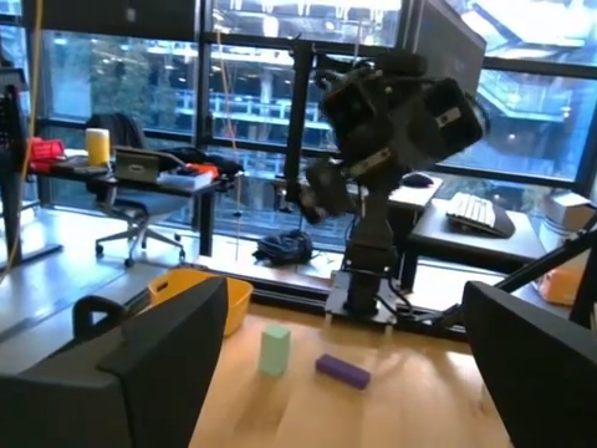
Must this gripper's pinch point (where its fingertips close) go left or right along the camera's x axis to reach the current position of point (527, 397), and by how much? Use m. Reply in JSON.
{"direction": "right", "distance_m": 0.032}

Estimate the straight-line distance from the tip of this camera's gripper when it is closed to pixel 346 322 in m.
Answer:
0.625

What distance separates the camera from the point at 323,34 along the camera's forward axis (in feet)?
10.578

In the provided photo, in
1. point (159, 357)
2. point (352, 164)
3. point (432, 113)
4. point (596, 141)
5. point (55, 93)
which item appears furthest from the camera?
point (55, 93)

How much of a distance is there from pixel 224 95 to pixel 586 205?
295.3 centimetres

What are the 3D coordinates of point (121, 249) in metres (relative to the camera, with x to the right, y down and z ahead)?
(-1.408, 0.204, 3.228)

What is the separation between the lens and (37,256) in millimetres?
2960

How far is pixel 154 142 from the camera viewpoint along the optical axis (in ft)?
12.097

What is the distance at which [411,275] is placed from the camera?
3.535 ft

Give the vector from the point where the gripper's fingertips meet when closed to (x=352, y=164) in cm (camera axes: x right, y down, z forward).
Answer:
(4.7, -8.5, 33.2)

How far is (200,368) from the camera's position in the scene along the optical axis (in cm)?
8.9

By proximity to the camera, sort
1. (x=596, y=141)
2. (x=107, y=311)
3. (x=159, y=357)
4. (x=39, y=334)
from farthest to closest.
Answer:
(x=596, y=141) > (x=39, y=334) > (x=107, y=311) > (x=159, y=357)

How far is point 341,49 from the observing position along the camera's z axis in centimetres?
321.4

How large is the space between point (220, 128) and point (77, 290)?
176.3cm

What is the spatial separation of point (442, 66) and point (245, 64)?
2687 mm

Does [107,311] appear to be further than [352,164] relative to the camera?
Yes

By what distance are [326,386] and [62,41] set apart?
13.783 ft

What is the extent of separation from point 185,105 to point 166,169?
1717 mm

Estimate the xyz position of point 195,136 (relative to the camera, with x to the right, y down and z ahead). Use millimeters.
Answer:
(-903, -774, 3582)

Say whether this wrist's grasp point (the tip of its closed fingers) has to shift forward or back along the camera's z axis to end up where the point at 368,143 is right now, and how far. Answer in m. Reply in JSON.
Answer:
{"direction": "forward", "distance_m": 0.319}

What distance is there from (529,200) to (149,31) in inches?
136.00

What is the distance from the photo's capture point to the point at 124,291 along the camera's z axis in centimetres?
261.2

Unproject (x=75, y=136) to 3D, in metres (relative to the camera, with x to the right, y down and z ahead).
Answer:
(-2.076, -0.816, 3.784)

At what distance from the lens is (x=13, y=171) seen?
2.135 meters

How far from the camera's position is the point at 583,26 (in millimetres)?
2840

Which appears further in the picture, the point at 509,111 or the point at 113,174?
the point at 509,111

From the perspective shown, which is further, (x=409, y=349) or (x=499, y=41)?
(x=499, y=41)
